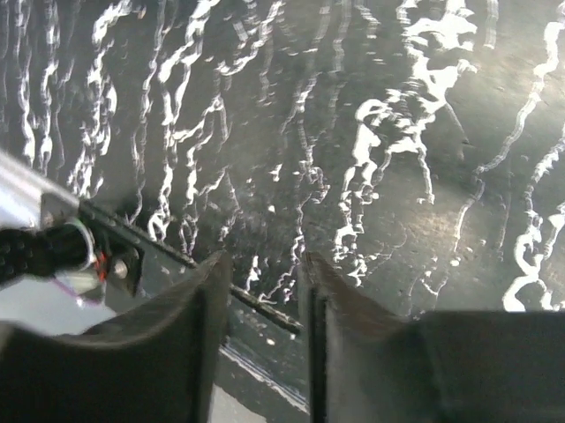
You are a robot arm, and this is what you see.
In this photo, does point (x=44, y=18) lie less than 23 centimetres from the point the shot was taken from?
no
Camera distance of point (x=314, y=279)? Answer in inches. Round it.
4 inches
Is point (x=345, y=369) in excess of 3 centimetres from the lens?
yes
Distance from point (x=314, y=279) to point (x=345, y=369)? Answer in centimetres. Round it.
5 centimetres
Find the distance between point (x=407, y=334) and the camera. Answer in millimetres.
39 millimetres
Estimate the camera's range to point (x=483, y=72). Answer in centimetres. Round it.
25 centimetres
